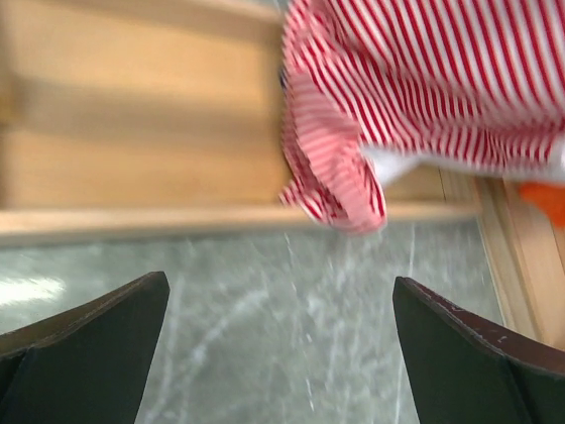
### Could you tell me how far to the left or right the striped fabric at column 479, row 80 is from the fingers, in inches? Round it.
right by 6in

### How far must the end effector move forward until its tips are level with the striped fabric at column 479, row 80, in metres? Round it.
0.22m

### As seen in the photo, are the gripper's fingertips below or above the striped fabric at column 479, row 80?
below

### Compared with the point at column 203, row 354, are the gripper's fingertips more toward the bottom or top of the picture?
top

